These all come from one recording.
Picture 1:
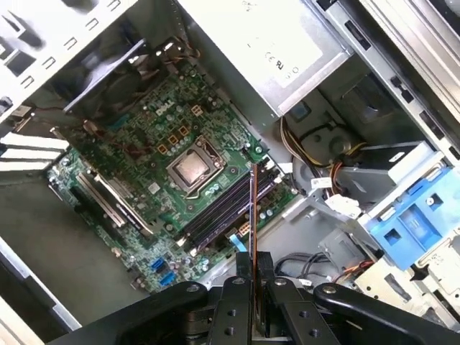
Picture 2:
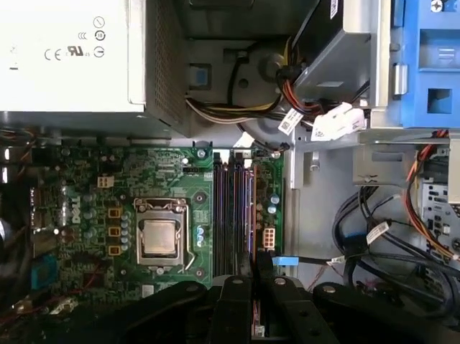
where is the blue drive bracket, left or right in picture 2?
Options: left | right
right
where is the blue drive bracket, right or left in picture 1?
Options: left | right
right
